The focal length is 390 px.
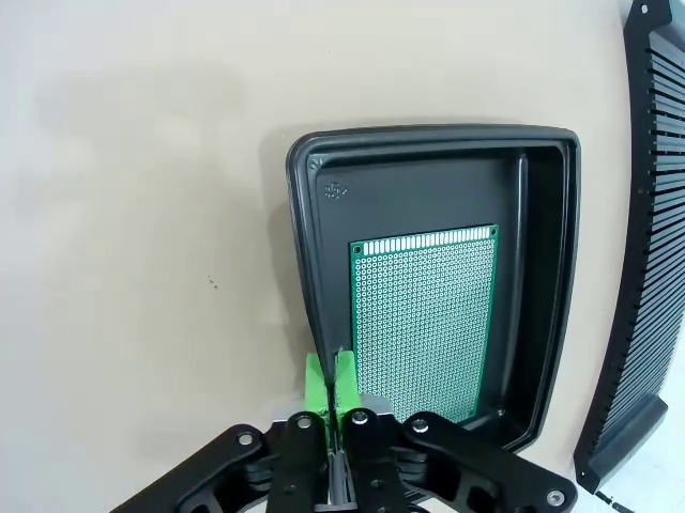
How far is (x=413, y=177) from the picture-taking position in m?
0.149

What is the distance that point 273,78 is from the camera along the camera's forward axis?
0.416ft

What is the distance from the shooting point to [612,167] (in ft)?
0.726

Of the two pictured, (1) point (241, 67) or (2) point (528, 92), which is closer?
(1) point (241, 67)

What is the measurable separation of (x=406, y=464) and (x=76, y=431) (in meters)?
0.136

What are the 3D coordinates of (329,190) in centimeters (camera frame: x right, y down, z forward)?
(-0.4, -2.6, 13.9)

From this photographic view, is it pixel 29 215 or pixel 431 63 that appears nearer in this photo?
pixel 29 215

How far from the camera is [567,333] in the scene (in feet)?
0.797

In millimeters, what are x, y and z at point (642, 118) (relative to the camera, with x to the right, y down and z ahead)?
(227, -108, 212)

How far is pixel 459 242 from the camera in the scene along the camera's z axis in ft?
0.542

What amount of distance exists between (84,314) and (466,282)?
16.2 cm

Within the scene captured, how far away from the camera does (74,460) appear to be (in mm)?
129

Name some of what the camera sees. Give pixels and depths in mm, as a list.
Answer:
- green BCB (424, 322): 171 mm

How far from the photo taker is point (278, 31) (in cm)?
12.2

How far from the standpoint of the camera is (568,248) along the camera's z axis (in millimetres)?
168

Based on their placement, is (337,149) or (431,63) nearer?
(337,149)

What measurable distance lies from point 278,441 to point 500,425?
16.1 cm

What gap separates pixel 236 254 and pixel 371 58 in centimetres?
9.3
